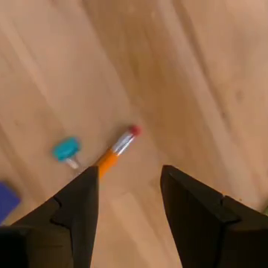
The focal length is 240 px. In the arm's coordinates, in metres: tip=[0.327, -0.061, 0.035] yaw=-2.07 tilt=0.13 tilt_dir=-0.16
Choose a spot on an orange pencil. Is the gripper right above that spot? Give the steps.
Orange pencil: at (120, 145)
Spot straight below the gripper: (130, 148)
Gap right in the image ≈ -0.006 m
Gap up in the image ≈ 0.002 m
Image right, in the arm's axes = (cos(yaw), sin(yaw)) = (cos(-2.07), sin(-2.07)) = (-0.479, -0.878)
Image up, in the arm's axes = (-sin(yaw), cos(yaw)) = (0.878, -0.479)
Move = gap right × image right + gap up × image up = -0.006 × (-0.479, -0.878) + 0.002 × (0.878, -0.479) = (0.005, 0.004) m
Goal = tip + move = (0.327, -0.061) + (0.005, 0.004) = (0.332, -0.057) m
Length of the move = √(0.005² + 0.004²) = 0.006 m
Lined up (within 0.02 m)? 0.006 < 0.02, so yes
